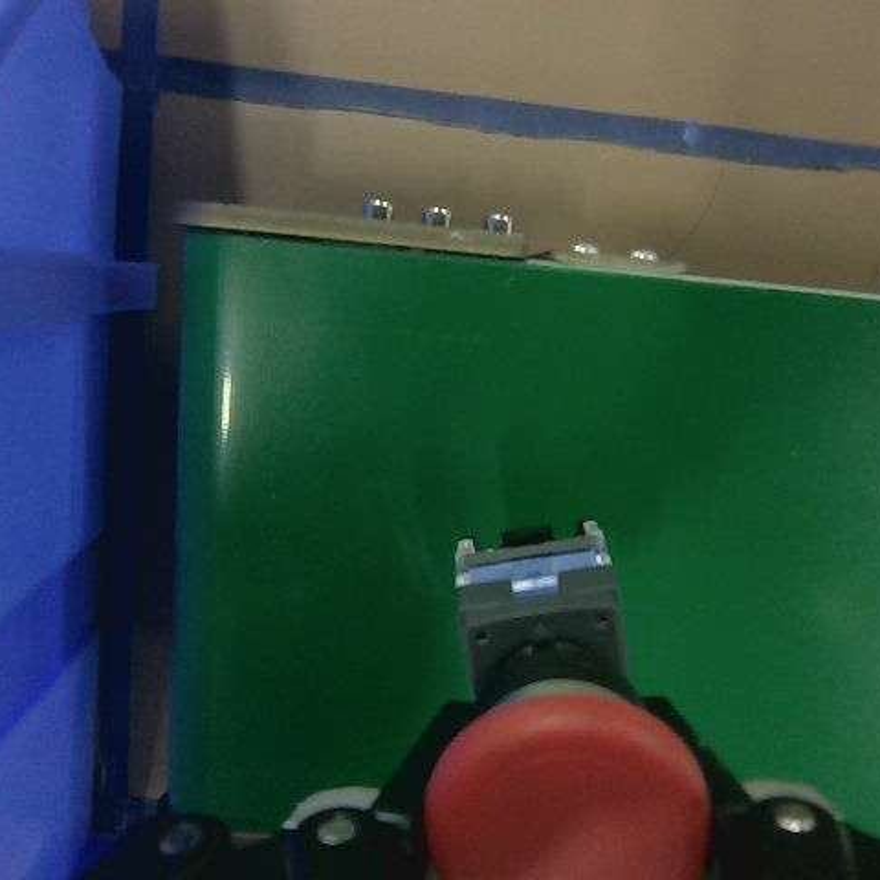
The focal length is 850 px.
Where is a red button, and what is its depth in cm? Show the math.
Pixel: (567, 787)
Opposite edges: (429, 787), (704, 787)
Size in the image = 704 − 429 = 275 px
Actual size ≈ 3.6 cm
Depth = focal length × actual size / size in the image = 850 × 3.6 / 275 = 11.1 cm
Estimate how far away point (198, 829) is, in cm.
10.5
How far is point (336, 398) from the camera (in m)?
0.196
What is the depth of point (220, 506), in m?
0.199
